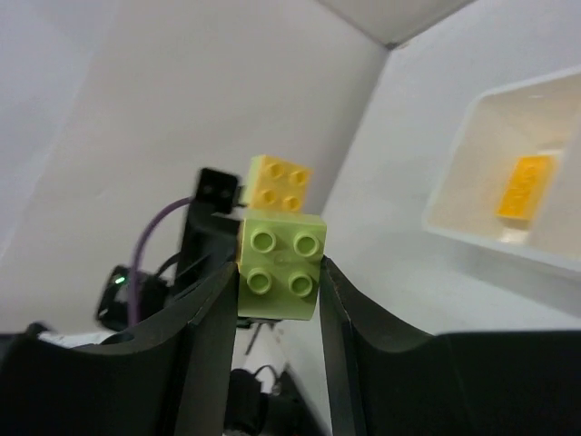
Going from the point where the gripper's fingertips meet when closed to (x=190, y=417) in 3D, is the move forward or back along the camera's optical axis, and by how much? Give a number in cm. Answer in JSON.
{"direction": "back", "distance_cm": 7.4}

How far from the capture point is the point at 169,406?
0.064m

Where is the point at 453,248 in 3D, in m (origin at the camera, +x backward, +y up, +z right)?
(-0.415, -0.032, 0.187)

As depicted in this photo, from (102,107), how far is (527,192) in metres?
0.734

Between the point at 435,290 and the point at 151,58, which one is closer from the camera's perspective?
the point at 435,290

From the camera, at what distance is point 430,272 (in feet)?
1.421

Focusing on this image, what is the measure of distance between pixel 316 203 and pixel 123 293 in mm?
590

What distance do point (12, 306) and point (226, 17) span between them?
0.735 m

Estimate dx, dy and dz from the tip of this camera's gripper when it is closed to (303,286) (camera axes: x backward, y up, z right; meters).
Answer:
(0.008, -0.007, 0.010)

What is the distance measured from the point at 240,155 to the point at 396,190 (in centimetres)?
37.5

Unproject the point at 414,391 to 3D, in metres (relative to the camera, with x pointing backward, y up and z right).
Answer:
(-0.042, -0.020, 0.014)

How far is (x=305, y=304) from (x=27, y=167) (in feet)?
2.499

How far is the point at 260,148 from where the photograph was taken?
812mm

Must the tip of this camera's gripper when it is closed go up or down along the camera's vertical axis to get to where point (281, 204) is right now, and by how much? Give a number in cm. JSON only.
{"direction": "up", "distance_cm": 2.8}

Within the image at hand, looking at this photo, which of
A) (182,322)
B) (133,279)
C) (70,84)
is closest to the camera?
(182,322)

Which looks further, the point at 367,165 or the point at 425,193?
the point at 367,165

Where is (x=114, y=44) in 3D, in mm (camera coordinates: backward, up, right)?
(-699, 348, -350)

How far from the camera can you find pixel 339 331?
8.0 centimetres

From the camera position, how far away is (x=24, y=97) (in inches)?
26.39

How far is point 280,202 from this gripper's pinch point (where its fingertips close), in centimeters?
6.6

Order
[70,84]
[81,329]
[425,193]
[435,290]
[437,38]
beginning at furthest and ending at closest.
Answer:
[81,329] > [70,84] > [437,38] > [425,193] > [435,290]

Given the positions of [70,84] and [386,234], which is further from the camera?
[70,84]

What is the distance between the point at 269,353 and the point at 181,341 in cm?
73.2

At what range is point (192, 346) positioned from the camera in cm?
7.6

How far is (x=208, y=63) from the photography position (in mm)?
755

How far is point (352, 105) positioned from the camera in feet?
2.826

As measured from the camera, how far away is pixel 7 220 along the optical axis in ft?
2.252
